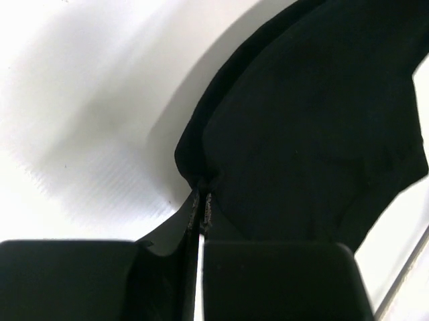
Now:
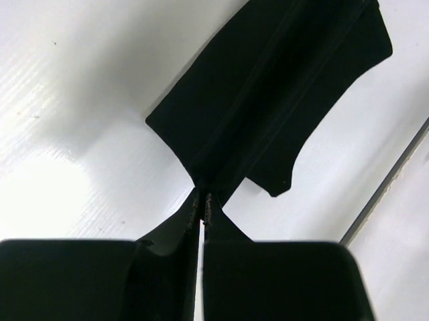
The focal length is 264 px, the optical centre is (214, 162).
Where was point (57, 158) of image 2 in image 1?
hidden
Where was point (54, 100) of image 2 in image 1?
hidden
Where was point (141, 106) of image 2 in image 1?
hidden
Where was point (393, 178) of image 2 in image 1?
[409, 269]
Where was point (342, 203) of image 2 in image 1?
[370, 297]
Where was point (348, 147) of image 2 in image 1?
[381, 249]
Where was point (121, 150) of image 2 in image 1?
hidden
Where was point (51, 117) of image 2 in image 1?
hidden
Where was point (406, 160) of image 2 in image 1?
[419, 251]
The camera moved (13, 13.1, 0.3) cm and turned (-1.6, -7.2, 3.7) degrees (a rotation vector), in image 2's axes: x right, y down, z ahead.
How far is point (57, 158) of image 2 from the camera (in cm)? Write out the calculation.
Match in image 1: hidden, so can't triangulate
Depth by eye: about 23.7 cm
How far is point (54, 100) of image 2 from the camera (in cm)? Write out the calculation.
Match in image 1: hidden, so can't triangulate
Depth by eye: about 22.8 cm
